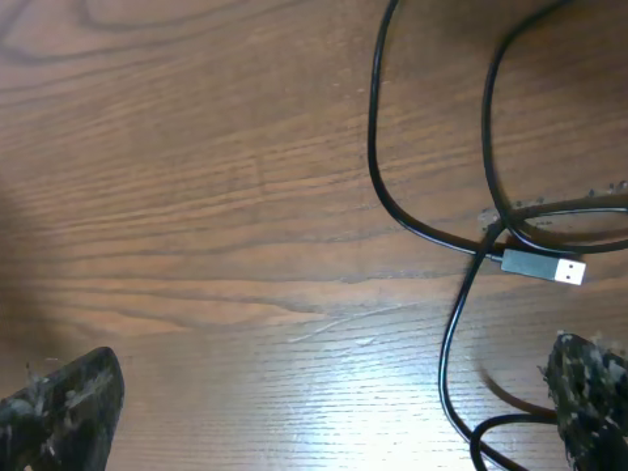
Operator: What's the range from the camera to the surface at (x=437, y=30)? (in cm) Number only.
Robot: 23.6
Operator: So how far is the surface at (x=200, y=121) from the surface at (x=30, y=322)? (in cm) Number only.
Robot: 22.7
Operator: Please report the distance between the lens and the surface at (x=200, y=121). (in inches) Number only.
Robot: 11.4
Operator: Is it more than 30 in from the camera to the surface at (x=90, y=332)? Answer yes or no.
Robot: no
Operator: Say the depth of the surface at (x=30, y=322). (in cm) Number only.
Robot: 35.4
